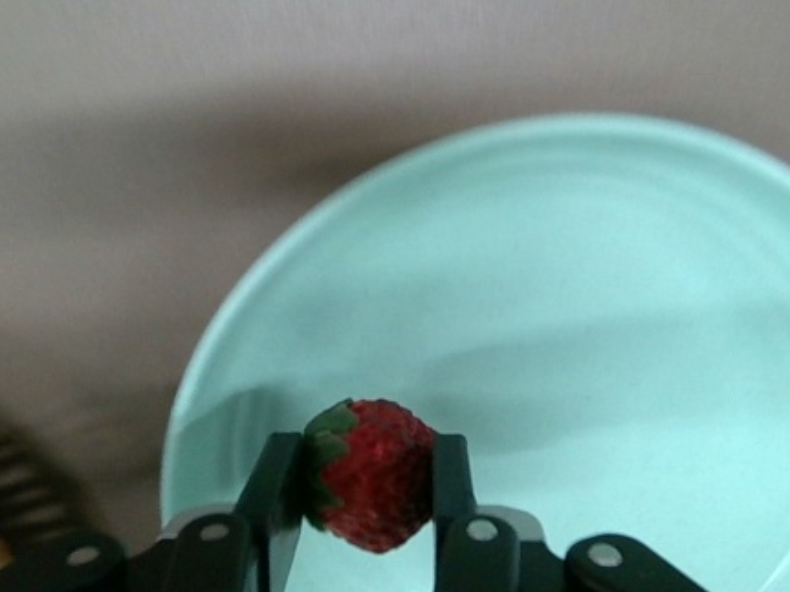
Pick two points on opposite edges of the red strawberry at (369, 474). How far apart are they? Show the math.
True size ≈ 3.2 cm
Opposite edges: (369, 400), (369, 550)
Size in the image = 550 - 400 = 150 px
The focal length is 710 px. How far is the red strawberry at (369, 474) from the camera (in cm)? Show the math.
Distance from the camera = focal length * true size / size in the image = 710 * 3.2 / 150 = 15.1 cm
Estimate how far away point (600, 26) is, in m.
0.177
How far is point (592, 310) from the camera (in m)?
0.190
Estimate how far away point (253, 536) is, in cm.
12.2
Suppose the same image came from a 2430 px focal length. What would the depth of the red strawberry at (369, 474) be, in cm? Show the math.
Distance from the camera = focal length * true size / size in the image = 2430 * 3.2 / 150 = 51.8 cm
